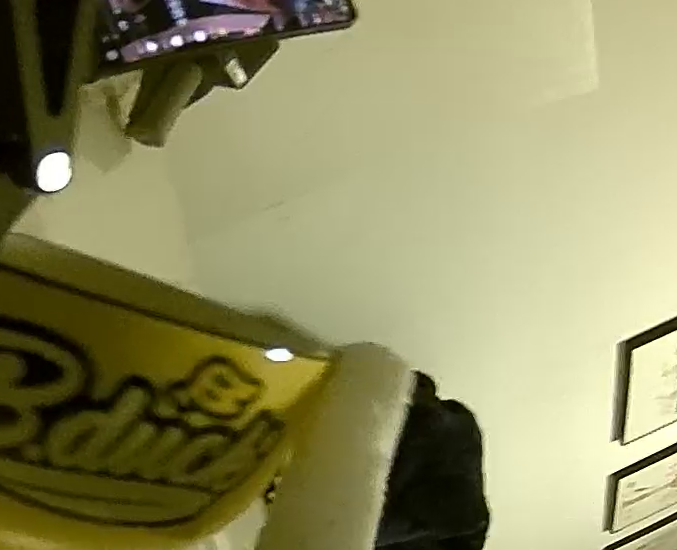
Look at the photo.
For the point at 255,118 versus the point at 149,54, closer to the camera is the point at 149,54.
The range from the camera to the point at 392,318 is 1.50m.
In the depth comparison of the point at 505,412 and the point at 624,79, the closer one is the point at 624,79.
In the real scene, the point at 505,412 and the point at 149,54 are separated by 1.67m, point to point.
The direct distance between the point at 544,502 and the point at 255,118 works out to 1.87m.
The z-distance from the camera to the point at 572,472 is 2.31m.
